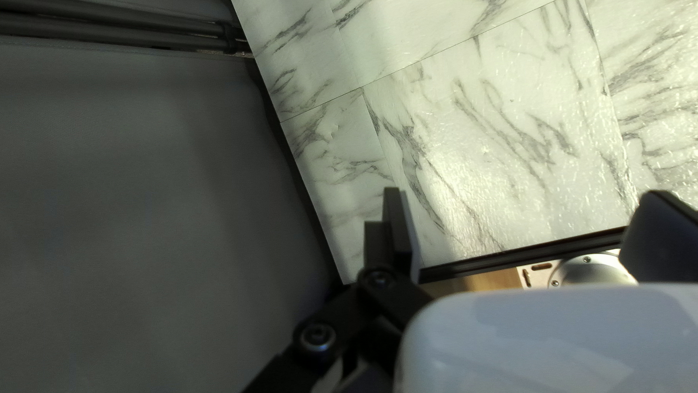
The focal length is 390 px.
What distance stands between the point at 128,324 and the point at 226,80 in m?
0.390

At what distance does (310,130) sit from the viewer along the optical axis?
65.7 cm

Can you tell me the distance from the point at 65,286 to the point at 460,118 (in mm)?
508

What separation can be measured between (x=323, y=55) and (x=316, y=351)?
590 mm

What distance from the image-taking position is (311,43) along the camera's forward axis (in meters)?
0.615

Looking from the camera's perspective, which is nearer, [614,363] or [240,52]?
[614,363]

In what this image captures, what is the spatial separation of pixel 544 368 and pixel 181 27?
0.624 metres

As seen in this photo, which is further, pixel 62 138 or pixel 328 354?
pixel 62 138

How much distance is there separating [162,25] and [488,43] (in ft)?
1.434

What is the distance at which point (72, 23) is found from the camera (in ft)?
1.386

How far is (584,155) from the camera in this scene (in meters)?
0.523

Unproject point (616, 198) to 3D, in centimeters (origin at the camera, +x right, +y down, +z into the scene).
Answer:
(35.4, -1.0, 52.2)

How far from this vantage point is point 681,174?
0.490 meters

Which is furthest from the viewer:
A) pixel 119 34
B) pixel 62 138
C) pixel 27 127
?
pixel 119 34

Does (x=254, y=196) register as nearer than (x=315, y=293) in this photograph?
Yes

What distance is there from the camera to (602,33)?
0.479m

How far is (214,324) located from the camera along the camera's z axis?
1.583ft

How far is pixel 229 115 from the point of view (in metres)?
0.603

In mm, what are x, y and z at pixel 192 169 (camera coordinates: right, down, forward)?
(-209, -48, 517)

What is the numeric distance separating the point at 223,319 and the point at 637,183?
0.561 metres

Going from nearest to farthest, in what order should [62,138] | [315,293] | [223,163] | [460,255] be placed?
[62,138]
[223,163]
[460,255]
[315,293]

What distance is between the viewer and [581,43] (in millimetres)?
490

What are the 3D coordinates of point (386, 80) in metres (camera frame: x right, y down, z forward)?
(0.054, -0.189, 0.590)
